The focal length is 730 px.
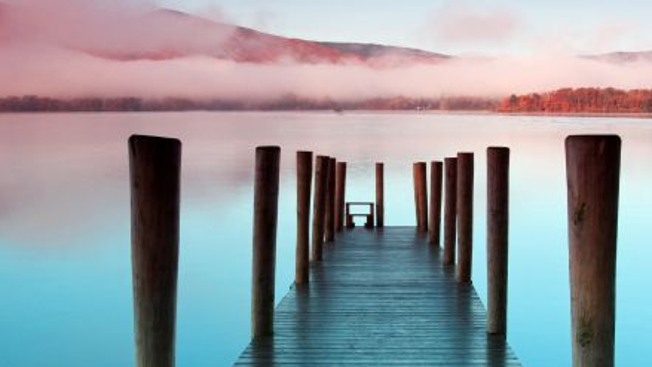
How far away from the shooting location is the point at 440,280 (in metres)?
8.95

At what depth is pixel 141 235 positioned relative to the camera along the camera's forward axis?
11.0ft

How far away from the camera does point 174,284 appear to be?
3.45 metres

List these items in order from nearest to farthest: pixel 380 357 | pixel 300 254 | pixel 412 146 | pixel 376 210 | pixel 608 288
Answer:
1. pixel 608 288
2. pixel 380 357
3. pixel 300 254
4. pixel 376 210
5. pixel 412 146

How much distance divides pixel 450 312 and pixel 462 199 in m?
2.00

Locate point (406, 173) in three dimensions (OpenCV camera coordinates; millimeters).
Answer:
(4782, -597, 43148)

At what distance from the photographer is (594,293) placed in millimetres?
3344

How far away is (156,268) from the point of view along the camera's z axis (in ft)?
11.1

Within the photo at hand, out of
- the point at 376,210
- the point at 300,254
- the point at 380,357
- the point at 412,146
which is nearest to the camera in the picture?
the point at 380,357

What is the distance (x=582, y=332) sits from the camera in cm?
337

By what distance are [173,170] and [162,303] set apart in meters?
0.62

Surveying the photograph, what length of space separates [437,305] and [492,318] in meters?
1.30

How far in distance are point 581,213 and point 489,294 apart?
3.13 m

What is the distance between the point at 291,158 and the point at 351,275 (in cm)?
4734

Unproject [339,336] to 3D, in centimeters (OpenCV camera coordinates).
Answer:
(12, 134, 635)

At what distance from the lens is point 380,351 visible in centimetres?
583

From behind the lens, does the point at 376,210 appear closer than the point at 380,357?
No

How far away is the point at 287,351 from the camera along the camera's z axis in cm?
590

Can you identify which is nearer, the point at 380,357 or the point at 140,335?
the point at 140,335

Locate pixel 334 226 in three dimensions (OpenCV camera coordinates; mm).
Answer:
(167, 783, 13118)

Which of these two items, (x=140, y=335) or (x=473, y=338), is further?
(x=473, y=338)

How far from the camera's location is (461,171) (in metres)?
9.03

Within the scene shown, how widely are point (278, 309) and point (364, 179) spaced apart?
3060cm
